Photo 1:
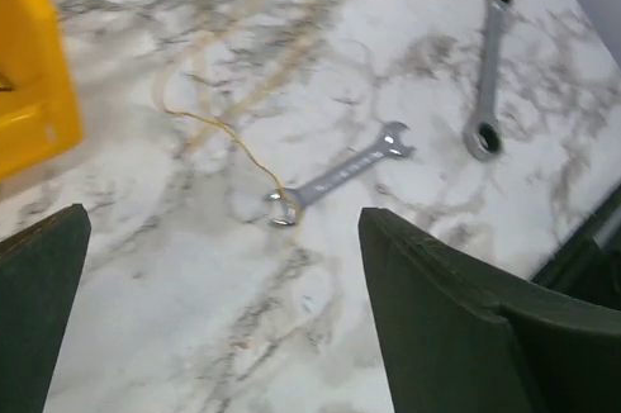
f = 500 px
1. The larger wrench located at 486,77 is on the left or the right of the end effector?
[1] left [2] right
[2] right
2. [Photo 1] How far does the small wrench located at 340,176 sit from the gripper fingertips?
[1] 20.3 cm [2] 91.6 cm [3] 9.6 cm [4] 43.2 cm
[1] 20.3 cm
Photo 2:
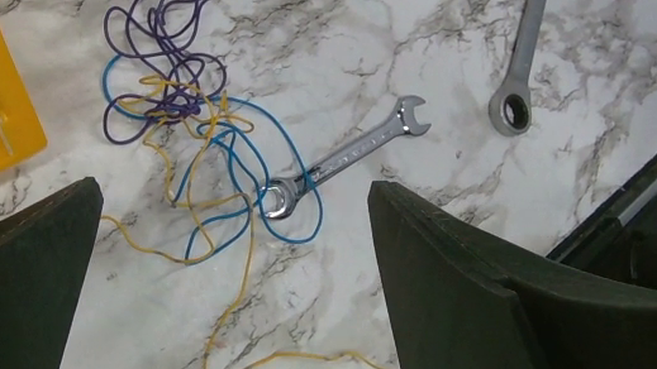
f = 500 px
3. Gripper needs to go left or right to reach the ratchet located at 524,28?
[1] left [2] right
[2] right
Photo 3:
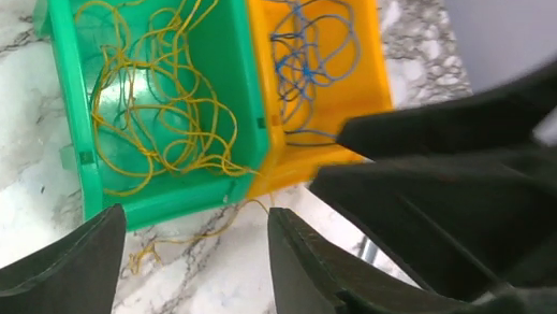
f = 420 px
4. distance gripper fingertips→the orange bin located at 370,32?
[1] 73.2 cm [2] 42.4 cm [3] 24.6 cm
[3] 24.6 cm
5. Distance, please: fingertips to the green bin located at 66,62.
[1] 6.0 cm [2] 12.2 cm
[2] 12.2 cm
